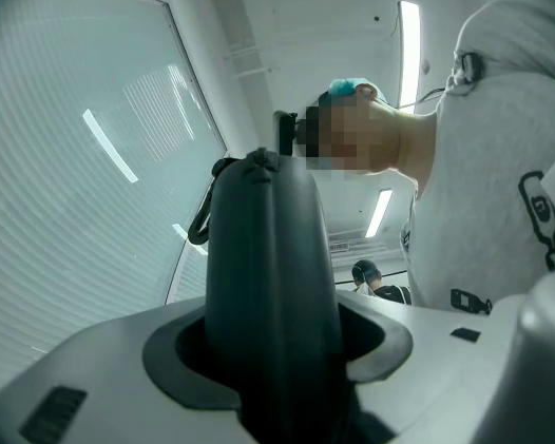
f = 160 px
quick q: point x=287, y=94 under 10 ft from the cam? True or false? True
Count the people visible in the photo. Two people.
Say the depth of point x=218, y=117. The depth is 3.3 ft.
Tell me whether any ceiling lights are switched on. Yes, there are bright ceiling lights switched on.
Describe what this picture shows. A tilted wide-angle view shows a dark, rounded upright object in front of a pale surface, with a person in a light grey shirt whose face is pixelated leaning in from the right and another person in the background of a bright room.
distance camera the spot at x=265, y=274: It's 0.2 ft away.
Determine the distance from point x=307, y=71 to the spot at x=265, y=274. Around 7.0 ft, point to point.
